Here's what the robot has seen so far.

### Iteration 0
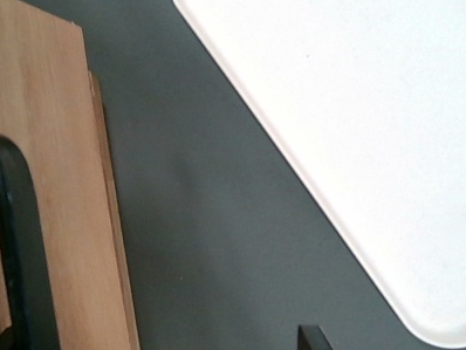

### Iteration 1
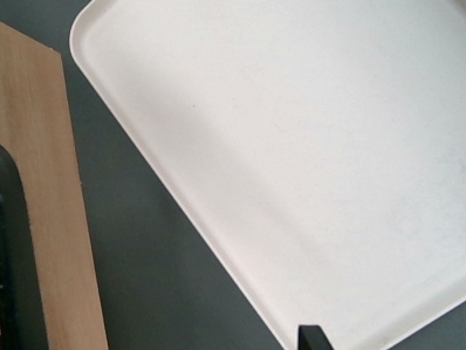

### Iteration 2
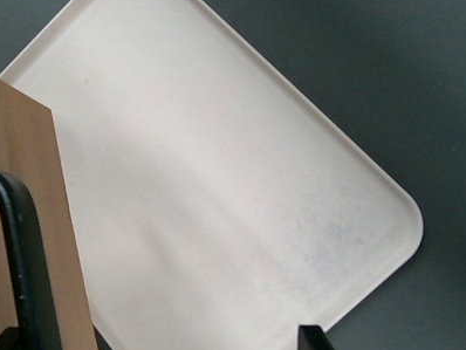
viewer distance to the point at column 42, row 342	12.5 cm.
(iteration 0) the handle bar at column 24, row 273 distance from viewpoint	12.2 cm.
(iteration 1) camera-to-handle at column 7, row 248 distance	11.7 cm.
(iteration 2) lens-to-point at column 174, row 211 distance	40.1 cm.
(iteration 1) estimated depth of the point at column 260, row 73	38.2 cm.
